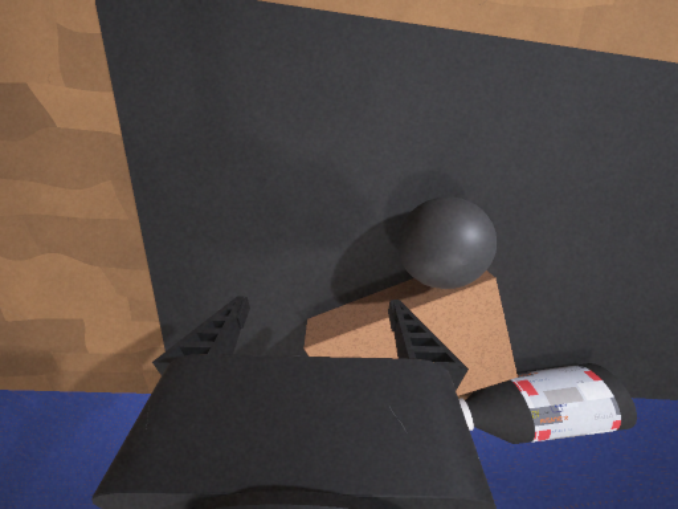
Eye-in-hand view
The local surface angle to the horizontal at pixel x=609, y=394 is 56 degrees.
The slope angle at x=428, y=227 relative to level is 57 degrees.
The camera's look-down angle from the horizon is 67 degrees.
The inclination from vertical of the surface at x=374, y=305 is 0 degrees.
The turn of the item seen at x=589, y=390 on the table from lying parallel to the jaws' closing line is 11 degrees.
